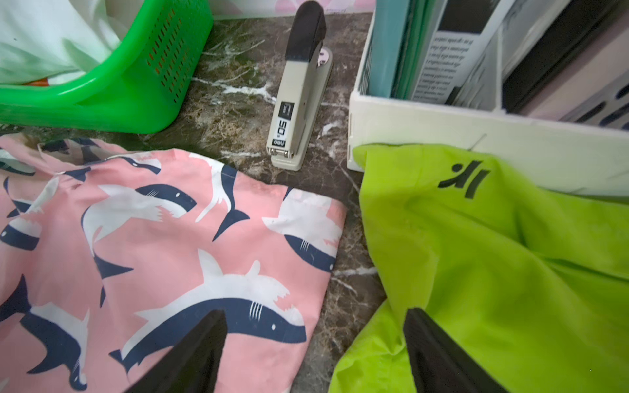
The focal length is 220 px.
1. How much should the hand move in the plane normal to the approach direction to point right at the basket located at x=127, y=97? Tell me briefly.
You'd move 17.4 centimeters to the left and 7.4 centimeters up.
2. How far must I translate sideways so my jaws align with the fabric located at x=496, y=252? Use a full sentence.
For the fingers to line up with the fabric located at x=496, y=252, the hand should shift 12.8 centimeters to the right.
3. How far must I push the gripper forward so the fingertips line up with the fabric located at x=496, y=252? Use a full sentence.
In the gripper's forward direction, the gap from the tips to the fabric located at x=496, y=252 measures 6.0 centimeters.
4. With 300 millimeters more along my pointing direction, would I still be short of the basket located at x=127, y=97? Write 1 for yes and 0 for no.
0
